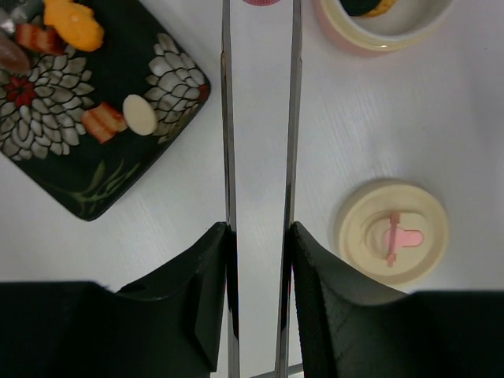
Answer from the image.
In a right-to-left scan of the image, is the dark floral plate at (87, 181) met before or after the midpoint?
after
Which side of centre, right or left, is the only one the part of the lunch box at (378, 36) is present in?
right
